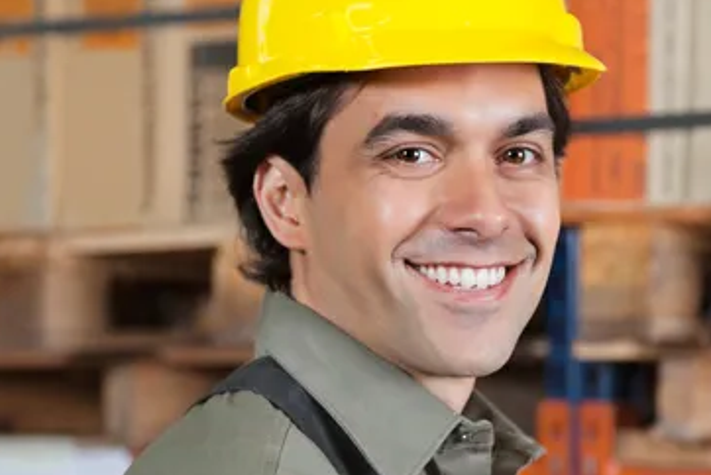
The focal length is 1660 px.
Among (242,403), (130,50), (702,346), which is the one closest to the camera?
(242,403)

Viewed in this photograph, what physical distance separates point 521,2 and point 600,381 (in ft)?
4.74

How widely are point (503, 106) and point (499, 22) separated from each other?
115mm

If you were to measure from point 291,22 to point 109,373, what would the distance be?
2235 mm

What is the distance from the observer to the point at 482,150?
2017mm

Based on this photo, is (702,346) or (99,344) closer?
(702,346)

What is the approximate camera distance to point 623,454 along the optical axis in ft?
11.1

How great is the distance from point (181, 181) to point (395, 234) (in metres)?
2.06

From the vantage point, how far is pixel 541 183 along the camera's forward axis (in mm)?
2104

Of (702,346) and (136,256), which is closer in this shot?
(702,346)

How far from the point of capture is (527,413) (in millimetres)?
4086

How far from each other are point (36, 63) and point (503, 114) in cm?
238

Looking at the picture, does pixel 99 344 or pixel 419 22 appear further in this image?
pixel 99 344

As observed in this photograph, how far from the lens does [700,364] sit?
3317 millimetres

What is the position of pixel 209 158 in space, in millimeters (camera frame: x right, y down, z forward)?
(-349, -190, 3989)

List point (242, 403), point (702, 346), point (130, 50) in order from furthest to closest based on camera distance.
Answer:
point (130, 50)
point (702, 346)
point (242, 403)

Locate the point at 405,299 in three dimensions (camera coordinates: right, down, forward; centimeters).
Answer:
(6, 8, 202)

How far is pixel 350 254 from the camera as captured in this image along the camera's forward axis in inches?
80.2

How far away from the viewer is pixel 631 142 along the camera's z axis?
3.36m

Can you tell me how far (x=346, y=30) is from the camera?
204cm

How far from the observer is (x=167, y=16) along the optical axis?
13.2ft

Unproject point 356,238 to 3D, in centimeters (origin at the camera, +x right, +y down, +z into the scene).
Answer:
(0, 0, 203)

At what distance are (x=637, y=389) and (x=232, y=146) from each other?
4.89 feet
